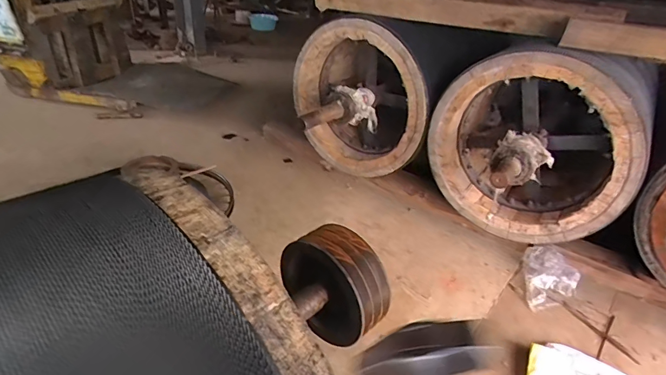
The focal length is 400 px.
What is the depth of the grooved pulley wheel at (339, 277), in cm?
77.0
